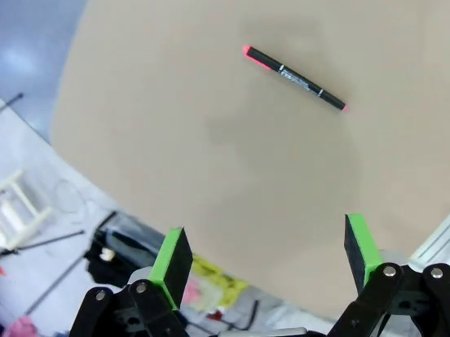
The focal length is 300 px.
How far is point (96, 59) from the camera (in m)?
0.36
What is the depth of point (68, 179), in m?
1.63
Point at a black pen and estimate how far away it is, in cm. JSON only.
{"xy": [250, 52], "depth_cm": 32.0}
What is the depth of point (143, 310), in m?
0.09
